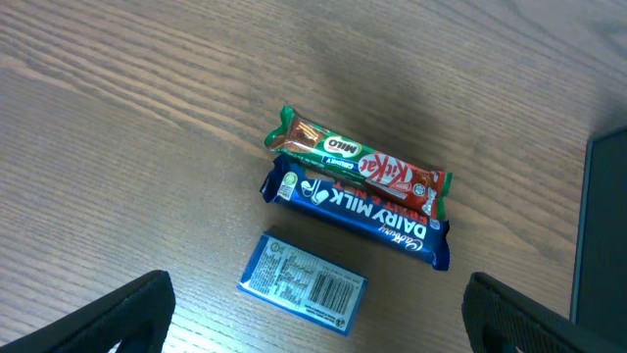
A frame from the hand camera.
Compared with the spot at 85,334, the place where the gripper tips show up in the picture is higher.
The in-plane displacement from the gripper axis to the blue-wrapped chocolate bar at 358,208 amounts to 0.030 m right and 0.046 m down.
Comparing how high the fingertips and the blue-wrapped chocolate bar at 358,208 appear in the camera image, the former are lower.
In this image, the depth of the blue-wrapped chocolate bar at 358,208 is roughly 0.223 m.
